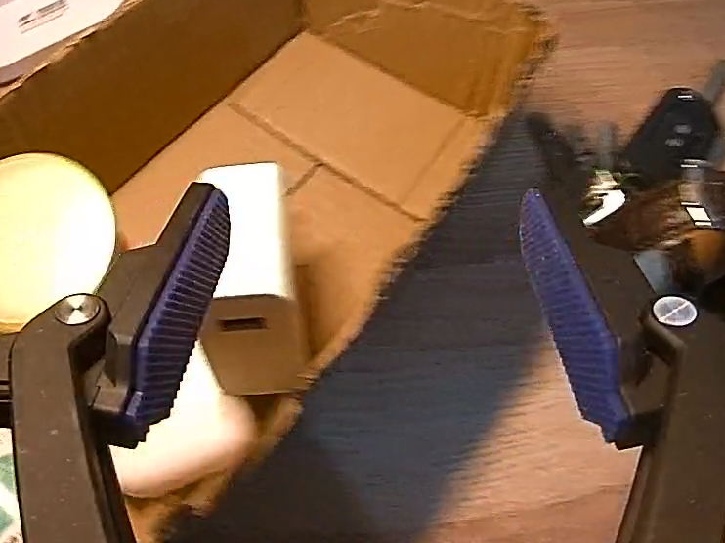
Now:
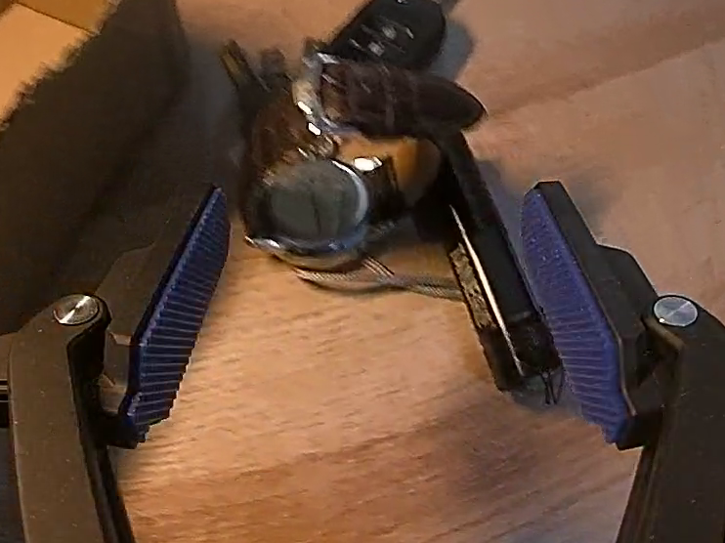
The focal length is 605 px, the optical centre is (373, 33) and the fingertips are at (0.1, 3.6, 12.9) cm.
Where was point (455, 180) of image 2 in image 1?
out of view
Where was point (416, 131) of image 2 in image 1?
out of view
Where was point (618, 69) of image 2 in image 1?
out of view
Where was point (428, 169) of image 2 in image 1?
out of view
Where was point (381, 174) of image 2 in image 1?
[680, 254]
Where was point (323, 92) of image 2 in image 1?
[707, 193]
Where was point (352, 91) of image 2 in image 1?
out of view
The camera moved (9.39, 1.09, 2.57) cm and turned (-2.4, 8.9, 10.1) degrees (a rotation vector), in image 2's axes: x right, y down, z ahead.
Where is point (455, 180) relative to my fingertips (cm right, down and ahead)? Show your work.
In image 1: out of view, so can't triangulate
Depth: about 18.6 cm
Right of the camera = (x - centre x) * depth / focal length = (455 - 373) * 18.6 / 605 = 2.5 cm
Down from the camera = (y - centre y) * depth / focal length = (180 - 33) * 18.6 / 605 = 4.5 cm
From the fingertips = (right, down, depth) - fingertips = (2.5, 4.5, 18.6) - (0.1, 3.6, 12.9) = (2.4, 0.9, 5.7) cm
Between the fingers? no
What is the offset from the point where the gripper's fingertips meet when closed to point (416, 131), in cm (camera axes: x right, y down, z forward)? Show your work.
In image 1: out of view, so can't triangulate
Depth: about 15.4 cm
Right of the camera = (x - centre x) * depth / focal length = (416 - 373) * 15.4 / 605 = 1.1 cm
Down from the camera = (y - centre y) * depth / focal length = (131 - 33) * 15.4 / 605 = 2.5 cm
From the fingertips = (right, down, depth) - fingertips = (1.1, 2.5, 15.4) - (0.1, 3.6, 12.9) = (1.0, -1.1, 2.5) cm
Between the fingers? no
